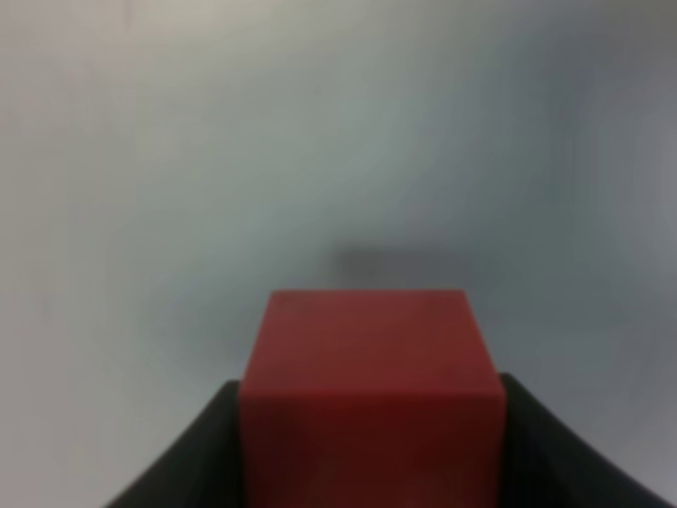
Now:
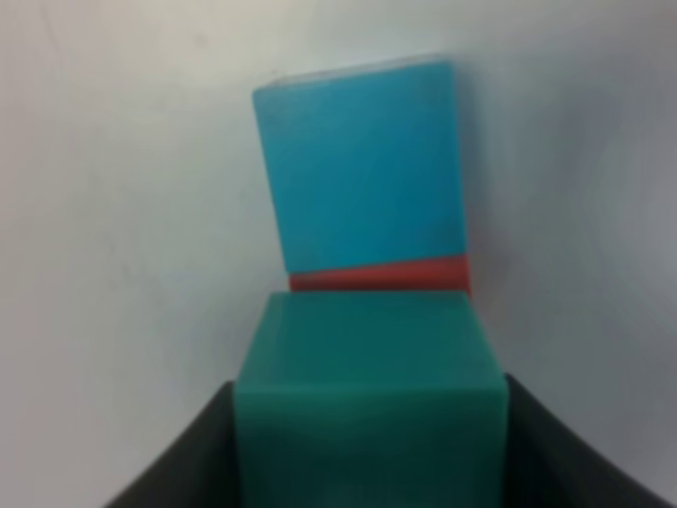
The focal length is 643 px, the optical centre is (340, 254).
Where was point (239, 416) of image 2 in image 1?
moved
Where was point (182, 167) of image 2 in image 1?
out of view
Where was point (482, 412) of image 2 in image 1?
moved
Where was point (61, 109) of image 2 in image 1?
out of view
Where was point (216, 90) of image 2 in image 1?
out of view
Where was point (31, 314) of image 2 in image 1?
out of view
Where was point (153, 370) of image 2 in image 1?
[3, 20]
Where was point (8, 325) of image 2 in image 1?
out of view
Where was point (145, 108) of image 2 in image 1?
out of view
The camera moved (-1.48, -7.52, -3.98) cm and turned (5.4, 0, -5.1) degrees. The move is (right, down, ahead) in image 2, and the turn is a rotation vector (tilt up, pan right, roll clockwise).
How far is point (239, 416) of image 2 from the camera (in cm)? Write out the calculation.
Same point in image 1: it moved, so can't triangulate
Depth ≈ 11.5 cm
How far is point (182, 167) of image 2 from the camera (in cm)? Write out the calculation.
Same point in image 1: out of view, so can't triangulate
Depth ≈ 16.4 cm
